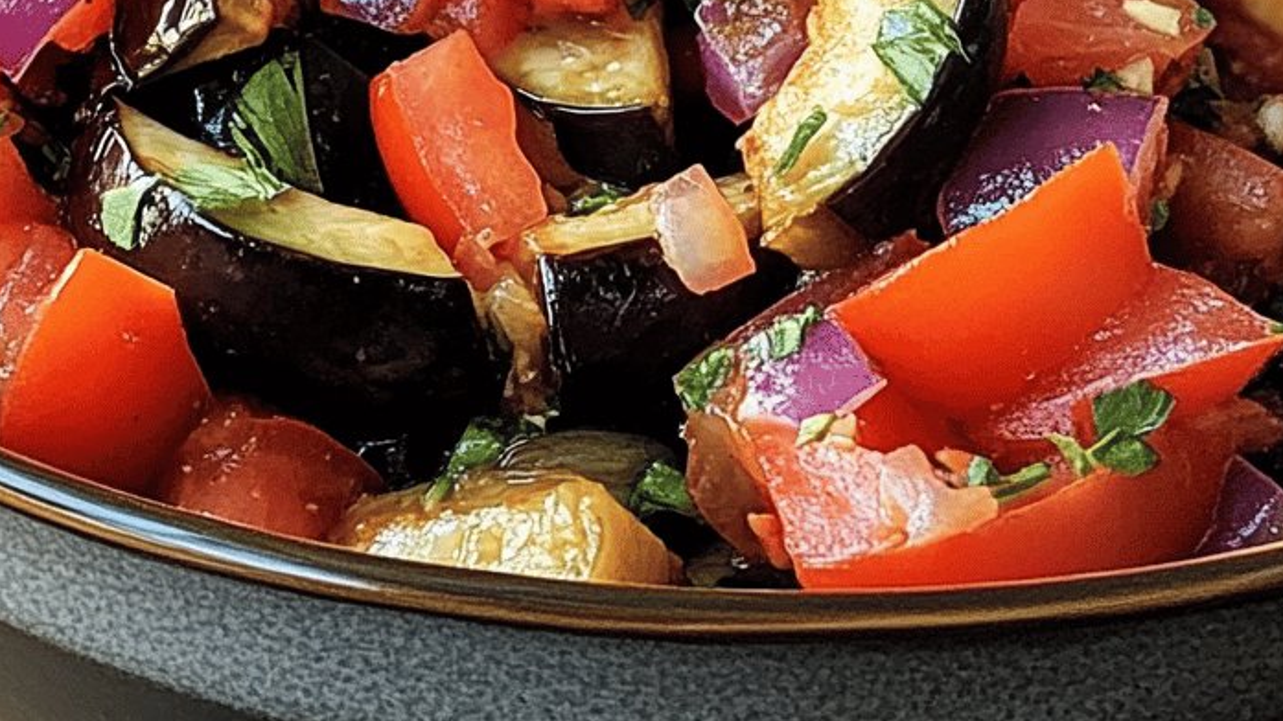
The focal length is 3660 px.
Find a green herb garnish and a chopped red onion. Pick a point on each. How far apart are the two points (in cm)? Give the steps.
Green herb garnish: at (277, 125), depth ≈ 35.0 cm
Chopped red onion: at (1050, 148), depth ≈ 34.1 cm
Difference across the image ≈ 7.3 cm
Depth difference = 35.0 − 34.1 = 0.9 cm
Straight-line distance = √(difference across the image² + depth difference²) = √(7.3² + 0.9²) = 7.4 cm
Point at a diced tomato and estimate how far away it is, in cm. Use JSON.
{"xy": [1007, 293], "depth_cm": 33.2}
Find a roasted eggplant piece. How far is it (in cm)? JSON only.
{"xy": [888, 41], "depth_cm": 34.1}
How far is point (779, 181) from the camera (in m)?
0.342
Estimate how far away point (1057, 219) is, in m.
0.331
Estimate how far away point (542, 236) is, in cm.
34.7
